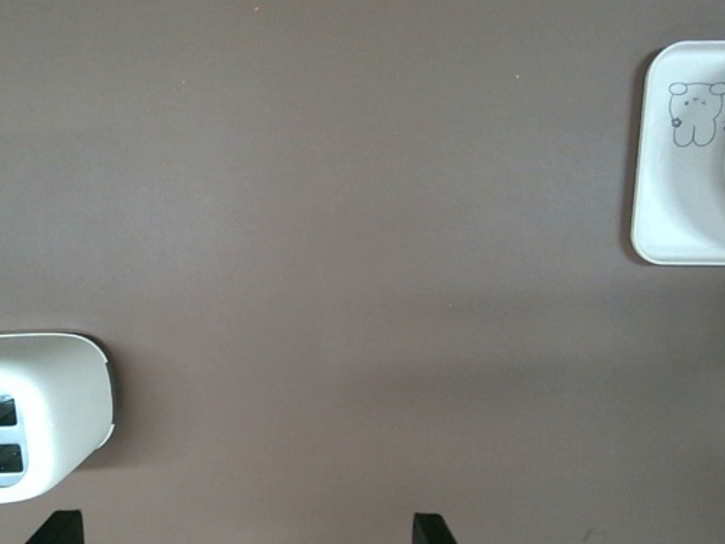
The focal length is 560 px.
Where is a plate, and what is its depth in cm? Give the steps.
Pixel: (686, 195)
Edge pixels: (685, 42), (685, 263)
Span in pixels = 263 - 42 = 221 px
Actual span ≈ 22.1 cm
Distance from the camera = focal length × actual span / span in pixels = 560 × 22.1 / 221 = 56.0 cm
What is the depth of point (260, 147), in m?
0.586
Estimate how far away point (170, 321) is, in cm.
61.4
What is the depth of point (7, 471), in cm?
48.8
